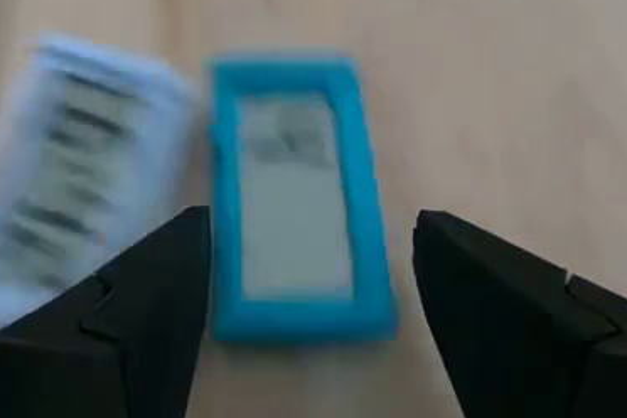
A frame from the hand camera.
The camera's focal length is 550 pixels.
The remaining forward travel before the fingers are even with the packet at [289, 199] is 0.8 centimeters.
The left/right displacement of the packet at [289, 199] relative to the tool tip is 0.4 centimeters to the left.
